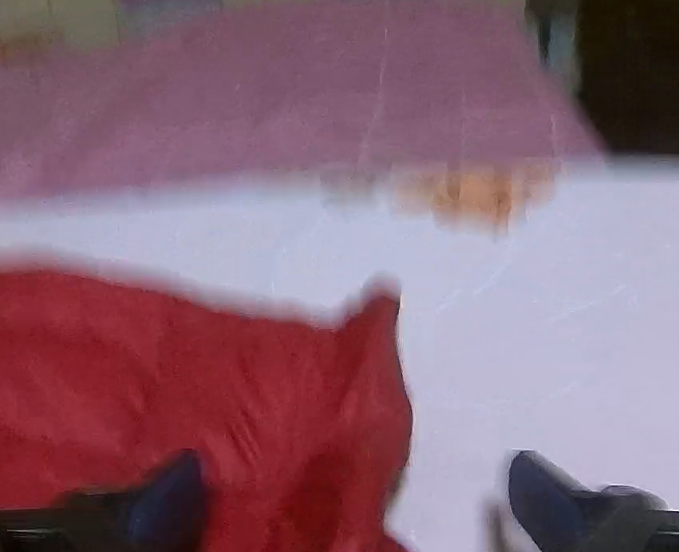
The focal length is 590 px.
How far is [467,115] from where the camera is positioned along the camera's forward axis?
1.033 metres

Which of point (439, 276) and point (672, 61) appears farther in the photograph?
point (672, 61)

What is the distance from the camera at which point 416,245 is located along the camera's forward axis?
1.016ft

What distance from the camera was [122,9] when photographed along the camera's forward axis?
216.8cm

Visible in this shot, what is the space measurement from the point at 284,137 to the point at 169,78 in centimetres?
48.4

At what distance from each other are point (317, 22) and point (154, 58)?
0.447 m

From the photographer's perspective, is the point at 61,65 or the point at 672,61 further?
the point at 672,61

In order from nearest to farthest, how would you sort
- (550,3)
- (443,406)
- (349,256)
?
(443,406) → (349,256) → (550,3)

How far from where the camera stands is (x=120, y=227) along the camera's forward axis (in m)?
0.369

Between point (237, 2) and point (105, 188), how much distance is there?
151.6cm

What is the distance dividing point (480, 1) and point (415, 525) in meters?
1.770

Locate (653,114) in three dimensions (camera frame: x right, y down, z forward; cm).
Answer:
(133.7, -71.6, 227.2)

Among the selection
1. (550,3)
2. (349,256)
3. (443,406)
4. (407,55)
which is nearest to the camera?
(443,406)

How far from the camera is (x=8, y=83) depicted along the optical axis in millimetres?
1540

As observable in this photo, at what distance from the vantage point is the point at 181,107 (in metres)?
1.168

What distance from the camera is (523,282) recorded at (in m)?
0.281

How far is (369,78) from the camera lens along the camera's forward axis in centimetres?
118.3

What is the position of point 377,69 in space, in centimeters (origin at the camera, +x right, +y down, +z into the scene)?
(7.6, -43.8, 122.6)

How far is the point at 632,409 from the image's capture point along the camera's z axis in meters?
0.217

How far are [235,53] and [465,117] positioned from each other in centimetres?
66.3

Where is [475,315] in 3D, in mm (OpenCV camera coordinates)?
(62, 18, 267)

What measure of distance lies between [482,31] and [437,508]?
4.746 ft
